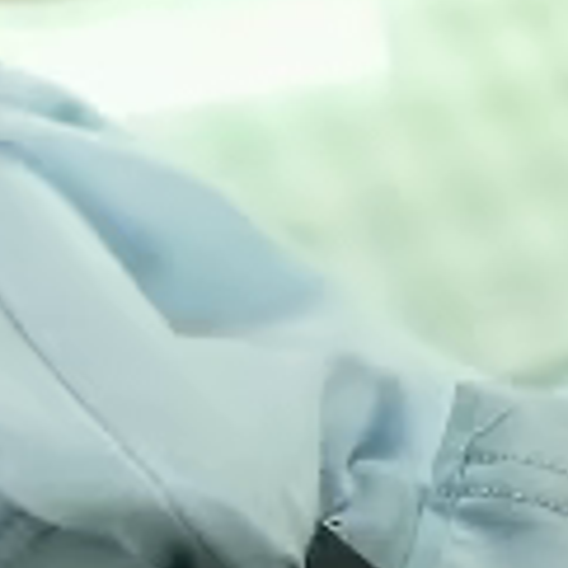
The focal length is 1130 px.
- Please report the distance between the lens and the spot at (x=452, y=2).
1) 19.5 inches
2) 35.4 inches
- 2
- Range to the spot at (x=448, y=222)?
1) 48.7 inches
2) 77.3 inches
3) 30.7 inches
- 3
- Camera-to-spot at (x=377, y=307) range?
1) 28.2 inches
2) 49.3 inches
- 1
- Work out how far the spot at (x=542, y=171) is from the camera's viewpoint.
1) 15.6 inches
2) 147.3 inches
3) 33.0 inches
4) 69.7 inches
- 3
